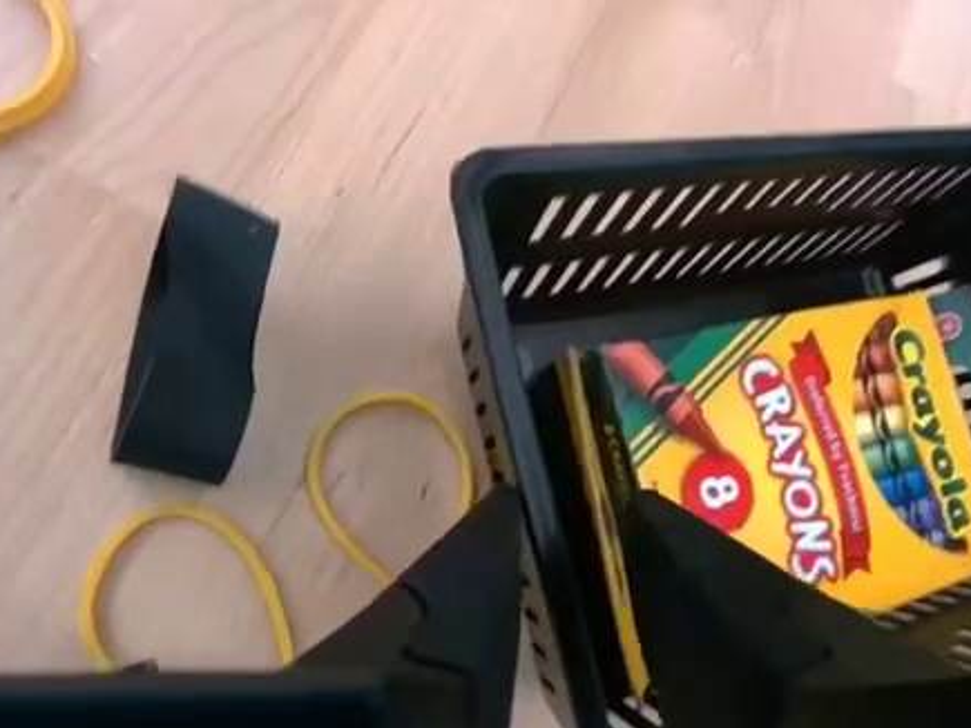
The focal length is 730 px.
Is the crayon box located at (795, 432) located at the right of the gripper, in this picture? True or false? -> true
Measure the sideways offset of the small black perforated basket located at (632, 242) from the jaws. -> About 1.4 centimetres to the right, I think.
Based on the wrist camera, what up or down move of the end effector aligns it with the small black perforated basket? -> Approximately 3.4 centimetres up.
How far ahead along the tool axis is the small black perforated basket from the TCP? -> 5.3 centimetres or so.
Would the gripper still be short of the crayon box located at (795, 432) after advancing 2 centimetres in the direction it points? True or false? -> true
